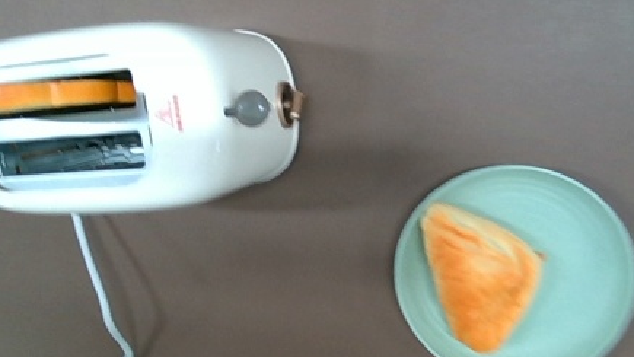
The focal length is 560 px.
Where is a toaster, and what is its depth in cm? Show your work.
Position in the image: (207, 128)
Endpoints: (120, 25), (132, 210)
Size in pixels = √((132 - 120)² + (210 - 25)²) = 185 px
Physical size ≈ 12.4 cm
Depth = focal length · physical size / size in pixels = 560 · 12.4 / 185 = 37.5 cm
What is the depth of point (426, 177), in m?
0.503
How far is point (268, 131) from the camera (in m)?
0.432
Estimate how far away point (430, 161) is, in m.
0.498
